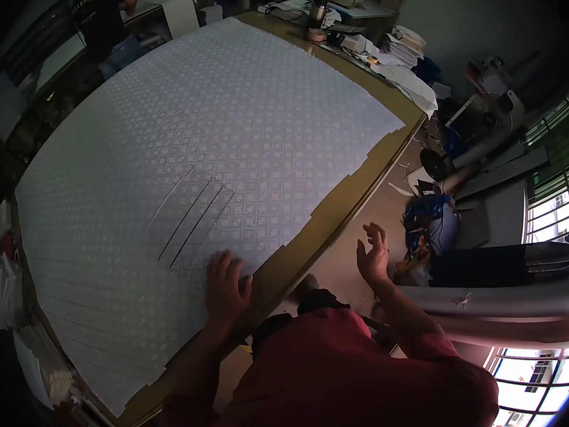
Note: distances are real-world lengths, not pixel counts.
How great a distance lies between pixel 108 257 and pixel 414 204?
2015 millimetres

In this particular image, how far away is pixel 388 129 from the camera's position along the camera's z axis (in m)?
0.69

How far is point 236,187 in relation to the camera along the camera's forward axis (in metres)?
0.56

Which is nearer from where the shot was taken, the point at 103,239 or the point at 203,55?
the point at 103,239

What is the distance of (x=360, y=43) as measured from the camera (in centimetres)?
87.6

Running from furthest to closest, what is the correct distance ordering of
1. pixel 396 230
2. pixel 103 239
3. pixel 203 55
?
pixel 396 230 → pixel 203 55 → pixel 103 239

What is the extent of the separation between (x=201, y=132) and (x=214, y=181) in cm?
17.9

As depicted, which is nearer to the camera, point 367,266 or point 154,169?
point 367,266

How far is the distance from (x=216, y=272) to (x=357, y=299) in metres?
1.19

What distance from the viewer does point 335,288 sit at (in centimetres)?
133.3

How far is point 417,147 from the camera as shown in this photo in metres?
1.97

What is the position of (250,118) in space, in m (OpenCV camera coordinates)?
(-0.107, -0.294, 0.631)

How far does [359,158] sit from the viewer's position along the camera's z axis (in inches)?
24.95

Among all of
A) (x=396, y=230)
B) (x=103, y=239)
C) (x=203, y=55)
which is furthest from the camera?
(x=396, y=230)

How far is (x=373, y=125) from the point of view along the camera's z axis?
2.258ft

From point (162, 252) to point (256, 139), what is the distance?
40.8cm

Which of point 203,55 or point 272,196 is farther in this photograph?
point 203,55

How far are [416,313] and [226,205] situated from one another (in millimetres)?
505

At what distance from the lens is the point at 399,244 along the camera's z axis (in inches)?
61.00

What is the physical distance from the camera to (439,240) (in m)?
1.33

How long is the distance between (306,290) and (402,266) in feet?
2.70

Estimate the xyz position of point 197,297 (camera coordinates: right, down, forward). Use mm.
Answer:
(-207, 200, 465)

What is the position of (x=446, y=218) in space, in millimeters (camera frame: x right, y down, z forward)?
(1281, 51, 1387)
